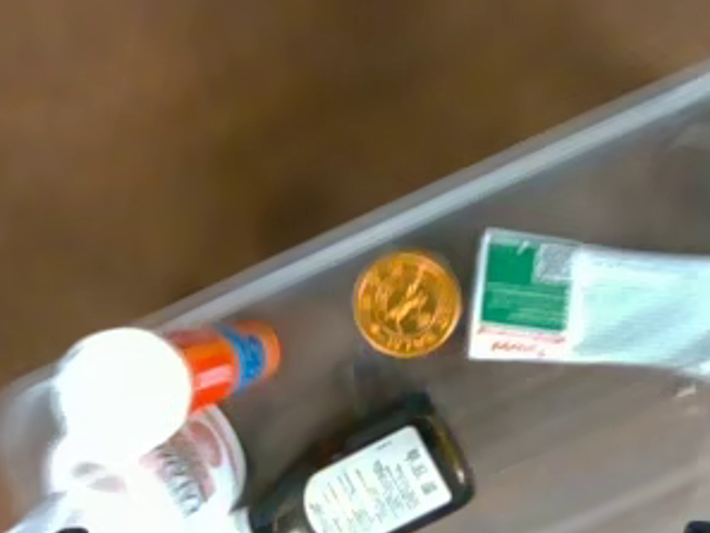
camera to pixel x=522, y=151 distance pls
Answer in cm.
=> 33.3
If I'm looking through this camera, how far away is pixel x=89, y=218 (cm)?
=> 35.3
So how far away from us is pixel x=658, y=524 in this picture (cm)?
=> 33.1
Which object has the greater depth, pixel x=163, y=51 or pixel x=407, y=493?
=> pixel x=163, y=51
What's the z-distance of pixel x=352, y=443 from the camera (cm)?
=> 31.0
